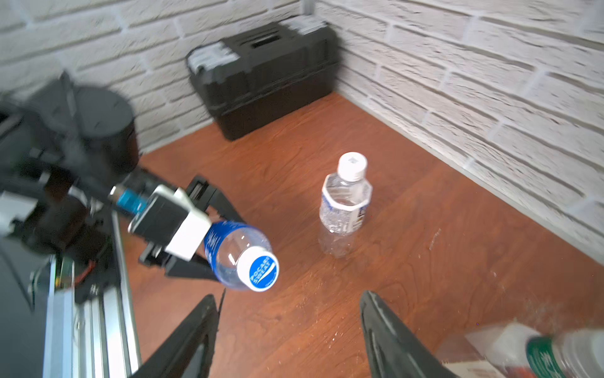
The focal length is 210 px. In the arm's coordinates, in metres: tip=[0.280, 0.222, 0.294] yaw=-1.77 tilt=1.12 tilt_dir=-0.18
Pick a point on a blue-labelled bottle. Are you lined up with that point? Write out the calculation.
Blue-labelled bottle: pixel (235, 250)
Where the gripper would land, going straight down: (299, 345)
Error right in the picture ≈ -0.048 m
Error up in the picture ≈ 0.047 m
Picture right, in the arm's axes = (cos(yaw), sin(yaw)) = (cos(-1.77), sin(-1.77)) = (-0.198, -0.980)
Picture up, in the arm's axes = (-sin(yaw), cos(yaw)) = (0.980, -0.198)
Move = error right * picture right + error up * picture up = -0.048 * (-0.198, -0.980) + 0.047 * (0.980, -0.198) = (0.056, 0.038) m
Goal = tip + move = (0.280, 0.222) + (0.056, 0.038) = (0.336, 0.260) m
Distance to move = sqrt(0.056^2 + 0.038^2) = 0.068 m
Lined up (within 0.02 m)? 0.068 >= 0.02, so no
